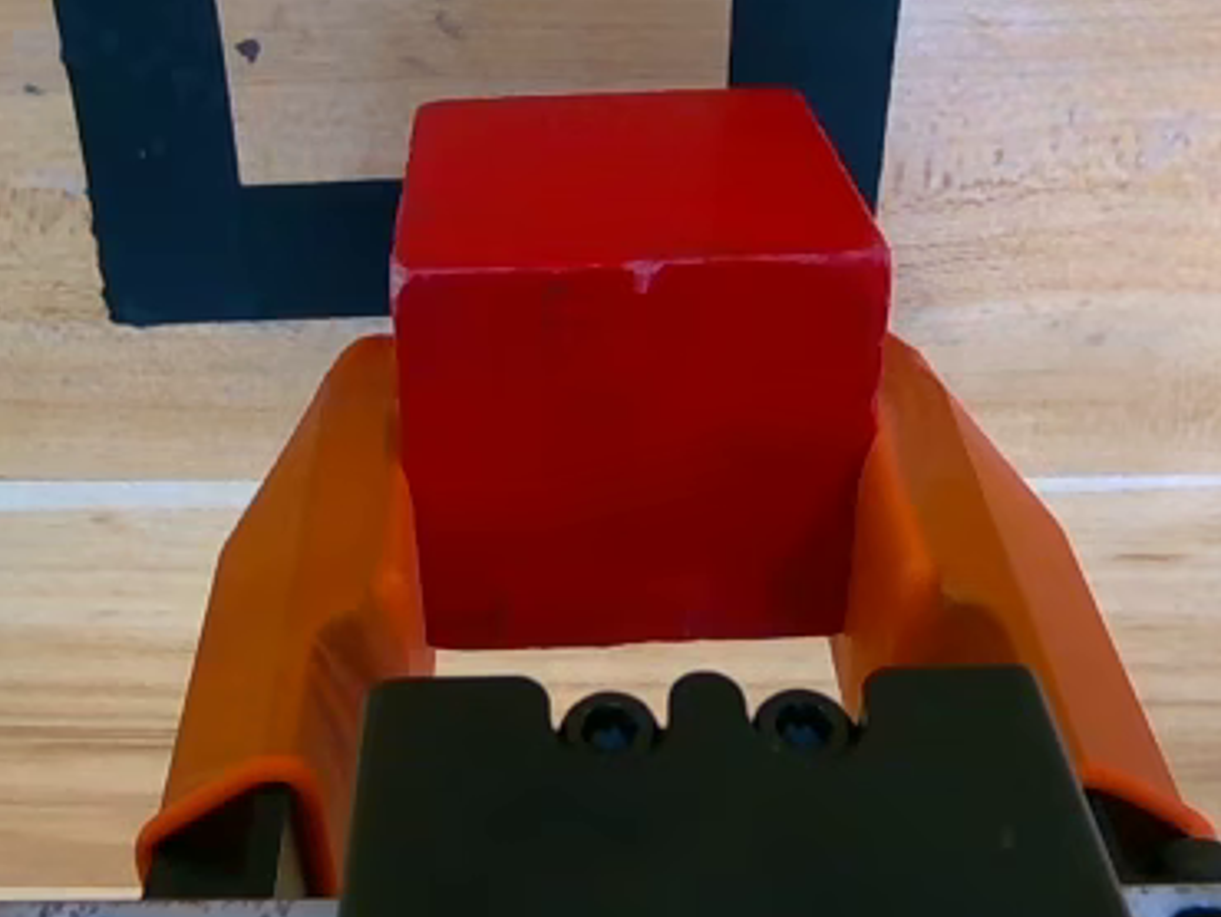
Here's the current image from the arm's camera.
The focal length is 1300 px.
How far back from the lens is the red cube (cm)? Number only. 10.6
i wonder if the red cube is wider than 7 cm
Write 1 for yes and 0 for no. 0
